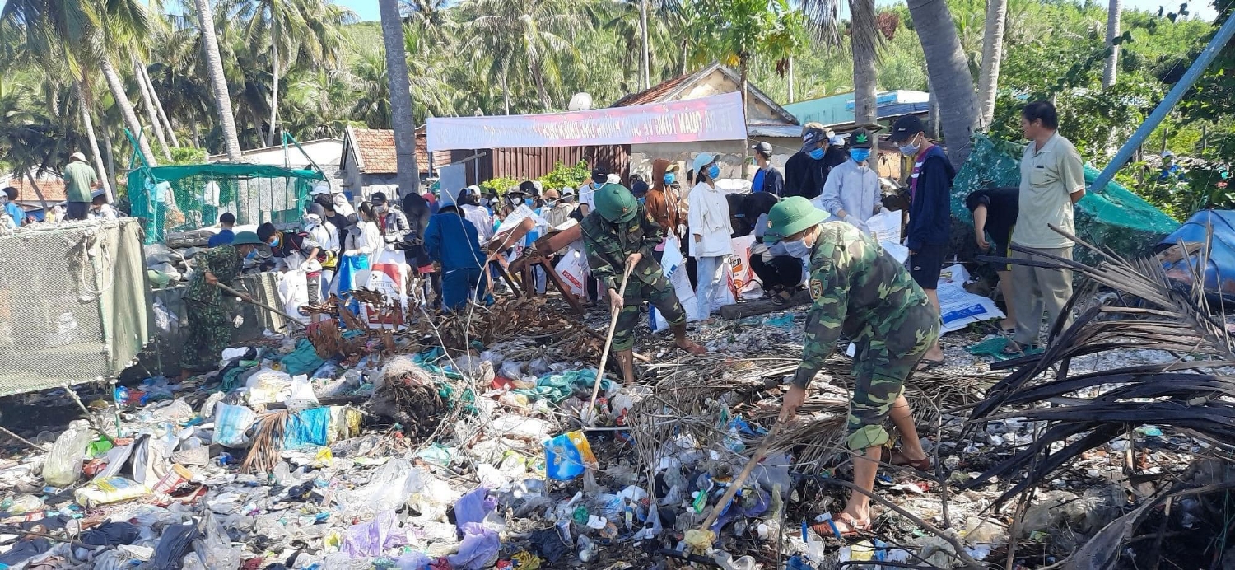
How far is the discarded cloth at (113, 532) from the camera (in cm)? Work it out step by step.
Opposite edges: (81, 533), (139, 533)
True size ≈ 31.6 cm
Size in the image = 139 - 81 = 58 px
Focal length ≈ 760 px
Distance from the camera = focal length × true size / size in the image = 760 × 31.6 / 58 = 414.1 cm
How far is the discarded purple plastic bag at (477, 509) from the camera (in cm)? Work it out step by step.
Opposite edges: (455, 520), (495, 498)
True size ≈ 25.2 cm
Size in the image = √((495 - 455)² + (520 - 498)²) = 46 px
Distance from the camera = focal length × true size / size in the image = 760 × 25.2 / 46 = 416.3 cm
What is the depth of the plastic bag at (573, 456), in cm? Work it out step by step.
Opposite edges: (544, 457), (595, 457)
True size ≈ 29.8 cm
Size in the image = 595 - 544 = 51 px
Distance from the camera = focal length × true size / size in the image = 760 × 29.8 / 51 = 444.1 cm
